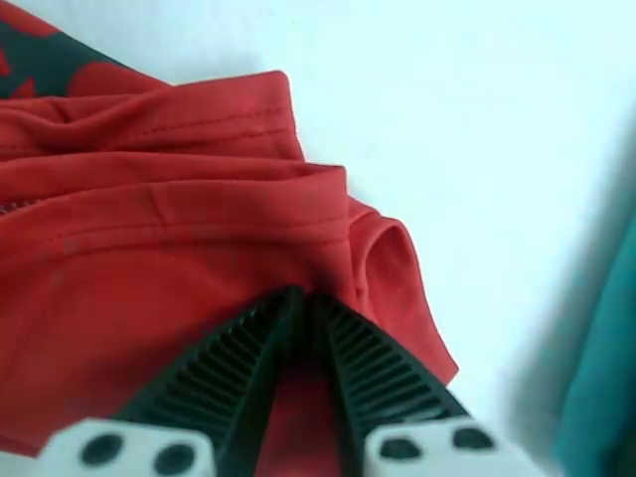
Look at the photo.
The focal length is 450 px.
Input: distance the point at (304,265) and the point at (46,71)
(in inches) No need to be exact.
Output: Looks like 3 inches.
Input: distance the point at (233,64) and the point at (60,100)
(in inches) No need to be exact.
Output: Looks like 2 inches.
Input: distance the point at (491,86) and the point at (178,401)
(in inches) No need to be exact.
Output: Looks like 5 inches.
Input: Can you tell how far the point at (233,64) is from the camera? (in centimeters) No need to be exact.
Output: 14 centimeters, roughly.
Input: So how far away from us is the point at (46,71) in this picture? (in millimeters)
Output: Roughly 123 millimeters.
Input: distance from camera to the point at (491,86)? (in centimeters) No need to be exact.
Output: The depth is 15 centimeters.
